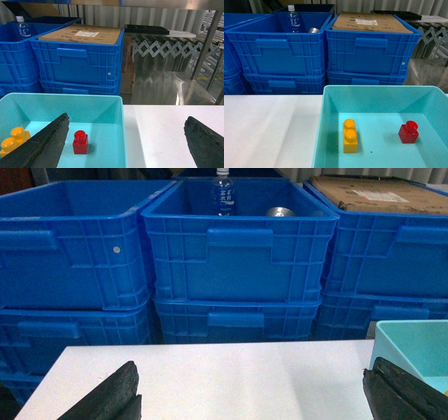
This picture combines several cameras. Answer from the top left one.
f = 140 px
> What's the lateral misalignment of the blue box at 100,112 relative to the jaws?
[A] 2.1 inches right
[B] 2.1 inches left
[B]
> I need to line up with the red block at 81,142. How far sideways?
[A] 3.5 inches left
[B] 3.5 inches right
[A]
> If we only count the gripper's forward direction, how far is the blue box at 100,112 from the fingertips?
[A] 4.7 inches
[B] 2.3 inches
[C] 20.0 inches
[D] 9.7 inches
[D]
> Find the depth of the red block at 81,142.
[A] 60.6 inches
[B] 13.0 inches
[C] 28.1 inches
[B]
